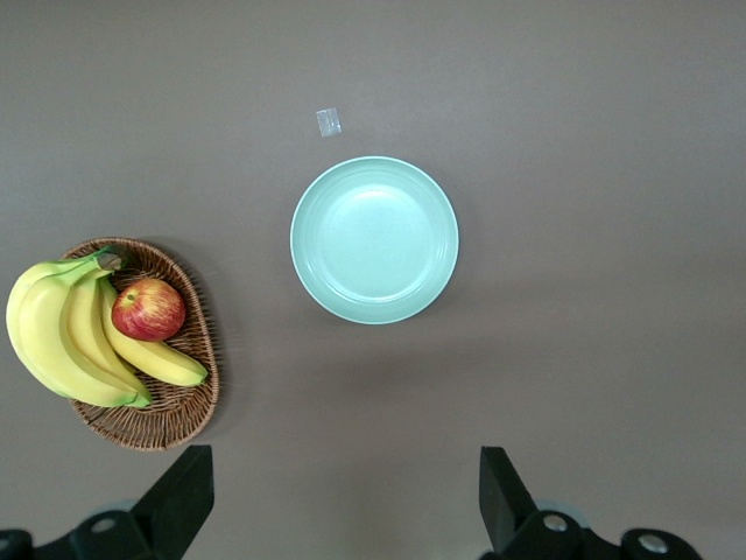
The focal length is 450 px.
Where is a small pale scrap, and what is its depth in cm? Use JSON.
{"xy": [328, 120], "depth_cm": 53.0}
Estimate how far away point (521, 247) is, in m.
0.545
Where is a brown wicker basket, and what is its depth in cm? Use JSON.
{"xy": [163, 421], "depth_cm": 59.6}
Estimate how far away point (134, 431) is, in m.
0.594
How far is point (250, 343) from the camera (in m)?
0.583
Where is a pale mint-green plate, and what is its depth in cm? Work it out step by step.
Location: (373, 238)
Endpoints: (290, 240), (459, 240)
Apparent size = 459 − 290 = 169 px
Real size ≈ 19.8 cm
Depth = focal length × real size ÷ apparent size = 450 × 19.8 ÷ 169 = 52.7 cm
